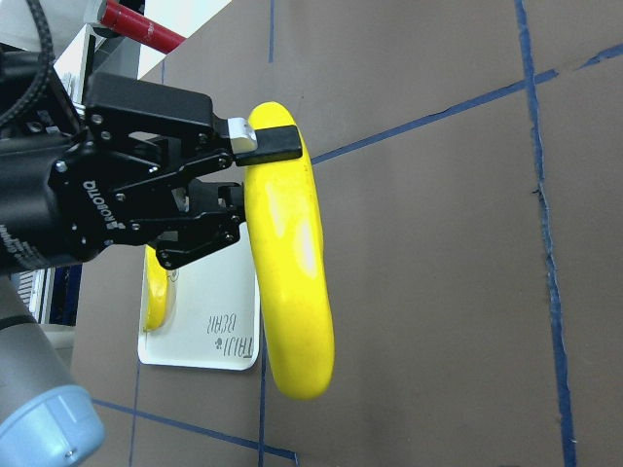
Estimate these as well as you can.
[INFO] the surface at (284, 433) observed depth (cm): 60.5
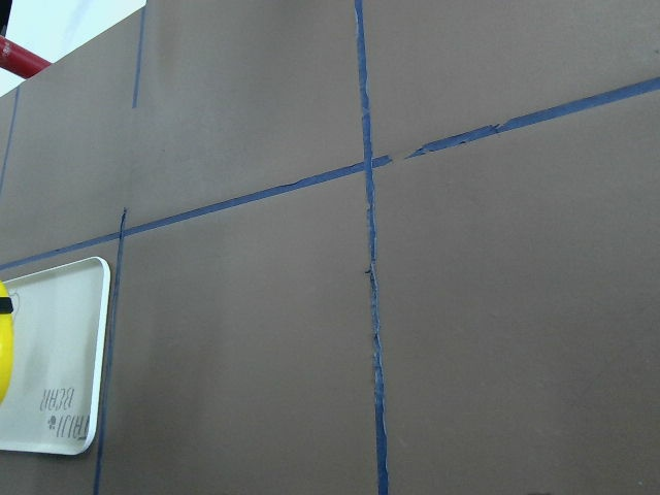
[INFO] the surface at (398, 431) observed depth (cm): 41.3
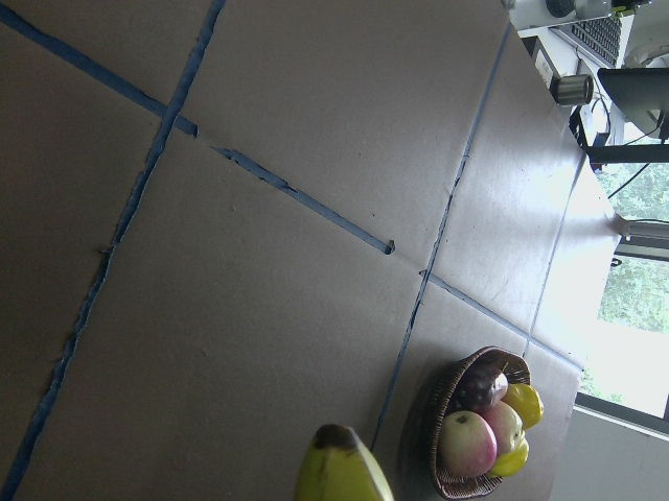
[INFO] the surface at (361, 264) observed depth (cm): 54.2
